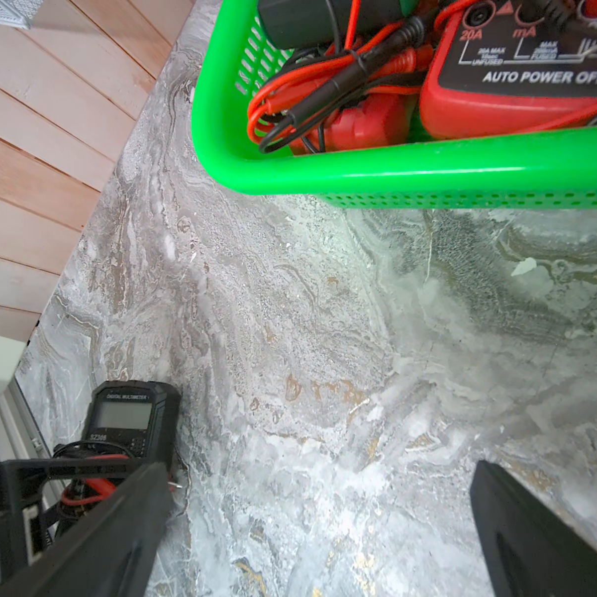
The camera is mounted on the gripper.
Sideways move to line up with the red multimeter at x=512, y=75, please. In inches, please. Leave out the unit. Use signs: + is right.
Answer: 2.6
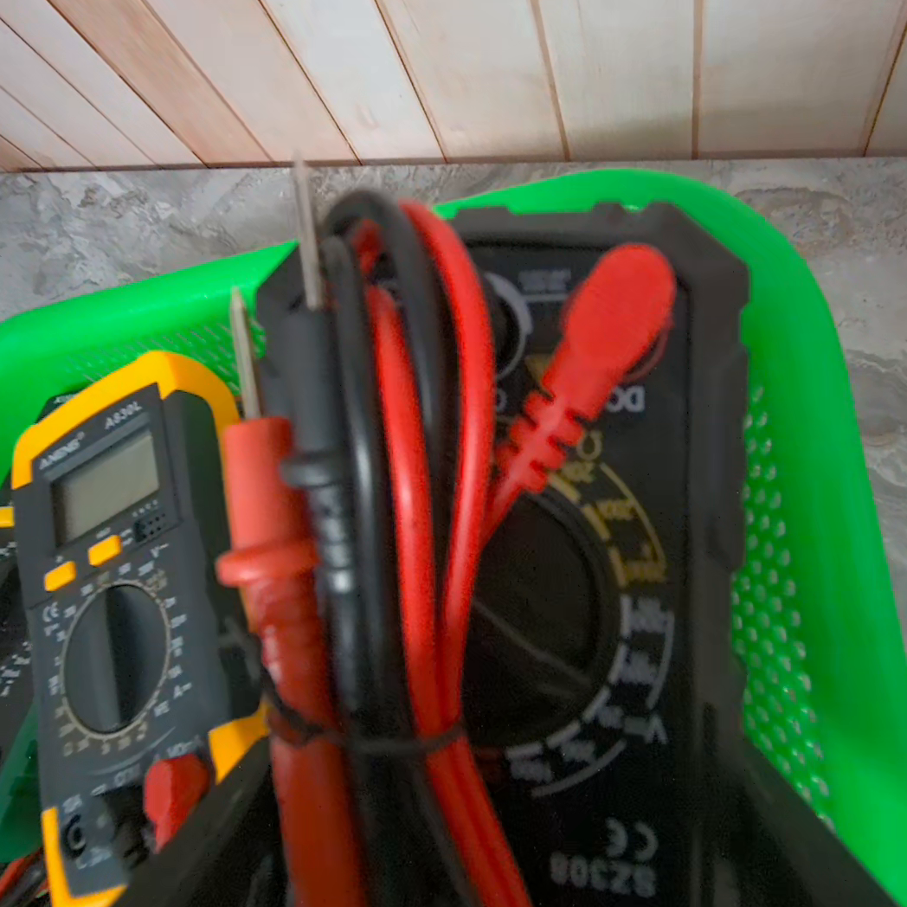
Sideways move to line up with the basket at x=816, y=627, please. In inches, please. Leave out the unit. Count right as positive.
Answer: 3.0
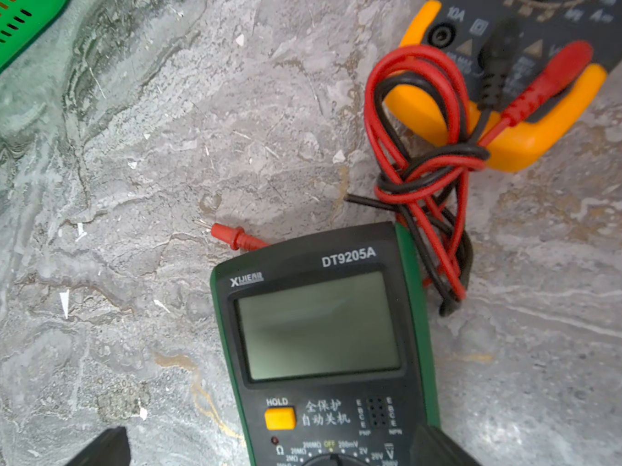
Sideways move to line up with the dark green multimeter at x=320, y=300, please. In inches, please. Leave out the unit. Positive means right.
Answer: 0.7
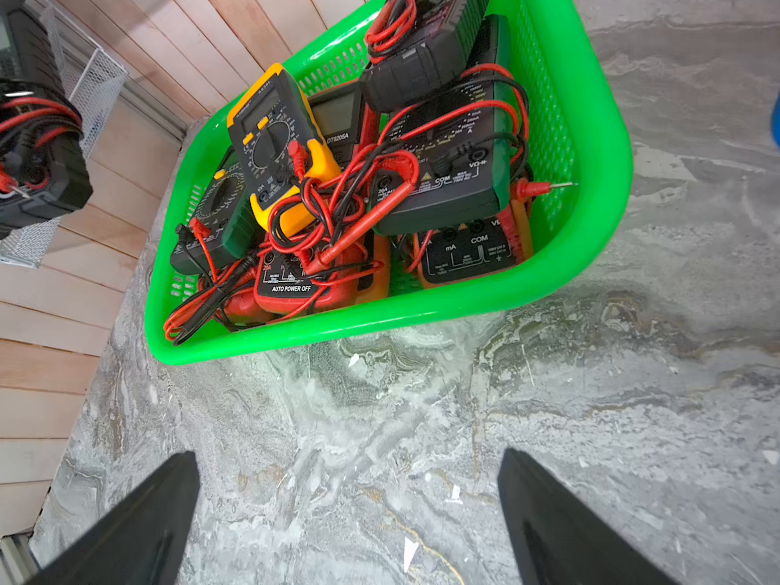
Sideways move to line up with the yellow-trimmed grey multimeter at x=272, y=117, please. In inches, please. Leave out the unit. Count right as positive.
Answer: -2.5
